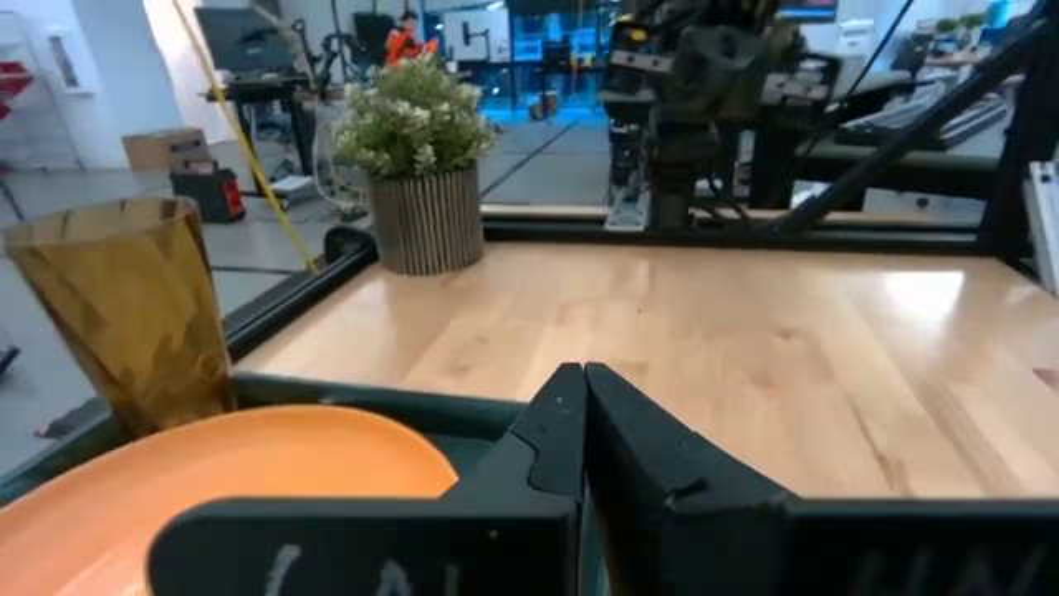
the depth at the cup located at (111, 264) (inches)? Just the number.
10.9

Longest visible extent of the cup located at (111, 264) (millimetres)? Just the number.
144

